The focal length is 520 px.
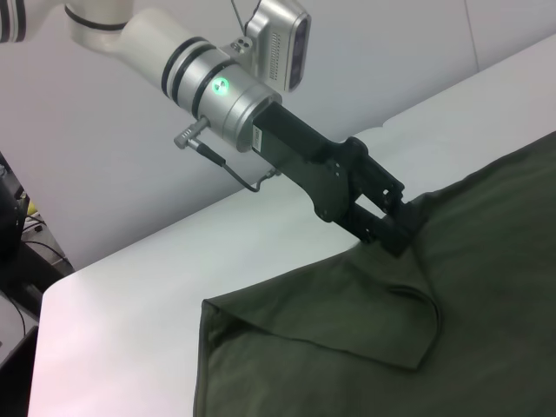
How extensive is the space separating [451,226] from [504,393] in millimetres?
218

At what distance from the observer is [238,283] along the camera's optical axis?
0.60 meters

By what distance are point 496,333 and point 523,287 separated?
0.06 meters

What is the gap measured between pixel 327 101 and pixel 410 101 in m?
0.16

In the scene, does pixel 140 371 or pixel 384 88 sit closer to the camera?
pixel 140 371

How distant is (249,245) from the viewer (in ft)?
2.21

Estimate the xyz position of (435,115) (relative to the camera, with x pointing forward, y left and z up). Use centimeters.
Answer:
(83.6, -24.1, 14.9)

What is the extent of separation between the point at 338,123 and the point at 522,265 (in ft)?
1.66

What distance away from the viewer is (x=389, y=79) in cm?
90.8

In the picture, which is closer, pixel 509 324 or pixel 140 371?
pixel 509 324

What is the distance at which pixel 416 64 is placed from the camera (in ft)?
3.00

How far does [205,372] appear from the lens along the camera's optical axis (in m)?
0.47

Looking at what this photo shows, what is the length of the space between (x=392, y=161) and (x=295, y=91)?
0.22 meters

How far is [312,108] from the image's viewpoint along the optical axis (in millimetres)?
880

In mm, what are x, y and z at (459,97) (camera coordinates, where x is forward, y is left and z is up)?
(869, -288, 185)

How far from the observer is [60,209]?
0.81 metres

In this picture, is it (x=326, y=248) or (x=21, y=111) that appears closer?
(x=326, y=248)

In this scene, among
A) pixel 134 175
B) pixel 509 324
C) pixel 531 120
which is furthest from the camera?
pixel 134 175

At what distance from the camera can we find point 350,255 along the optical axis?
0.54 meters

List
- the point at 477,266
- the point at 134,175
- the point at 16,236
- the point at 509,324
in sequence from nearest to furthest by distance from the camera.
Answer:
the point at 509,324, the point at 477,266, the point at 134,175, the point at 16,236

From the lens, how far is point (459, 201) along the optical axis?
1.893ft

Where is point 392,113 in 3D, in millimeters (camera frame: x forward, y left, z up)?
(930, -192, 171)

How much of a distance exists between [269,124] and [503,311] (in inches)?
9.31
